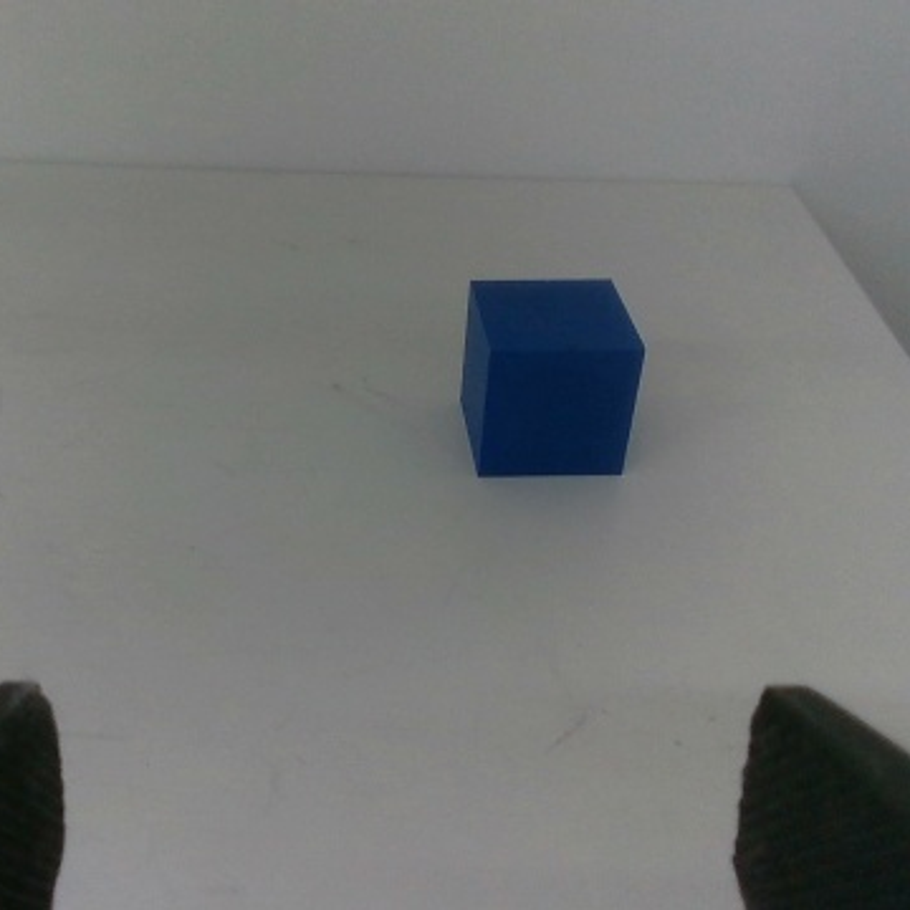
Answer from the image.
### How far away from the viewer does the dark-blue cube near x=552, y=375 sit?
0.375 meters

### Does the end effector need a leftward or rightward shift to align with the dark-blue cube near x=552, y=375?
Right

